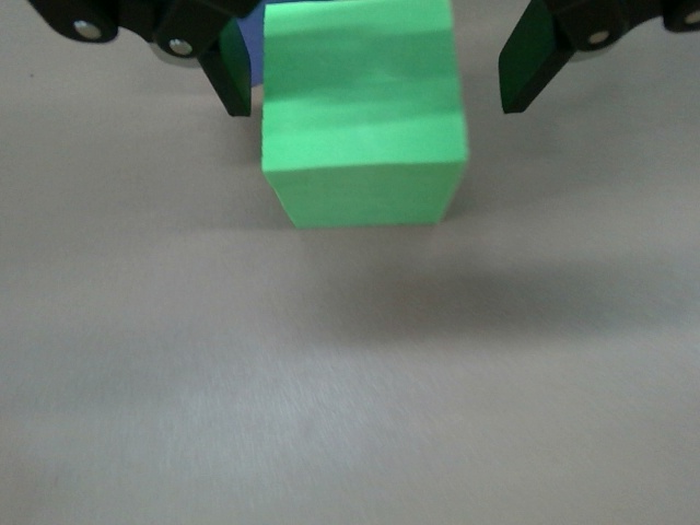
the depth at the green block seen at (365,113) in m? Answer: 0.120 m
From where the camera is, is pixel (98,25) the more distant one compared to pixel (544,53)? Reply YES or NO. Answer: NO
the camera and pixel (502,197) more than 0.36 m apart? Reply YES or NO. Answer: NO
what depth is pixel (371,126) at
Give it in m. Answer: 0.119 m
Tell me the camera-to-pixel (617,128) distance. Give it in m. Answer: 0.178 m
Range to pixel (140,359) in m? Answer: 0.168 m
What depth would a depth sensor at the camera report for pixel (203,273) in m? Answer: 0.174 m
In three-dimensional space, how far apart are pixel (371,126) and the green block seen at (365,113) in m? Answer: 0.004 m
